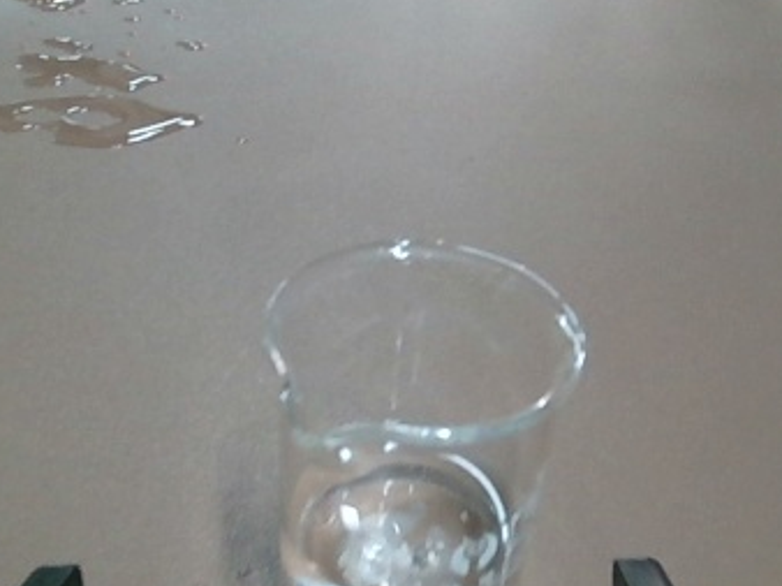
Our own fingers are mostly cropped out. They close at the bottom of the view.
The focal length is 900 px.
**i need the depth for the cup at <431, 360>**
23.9 centimeters.

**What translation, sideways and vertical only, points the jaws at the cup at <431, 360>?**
Right 1.7 centimeters, up 2.1 centimeters.

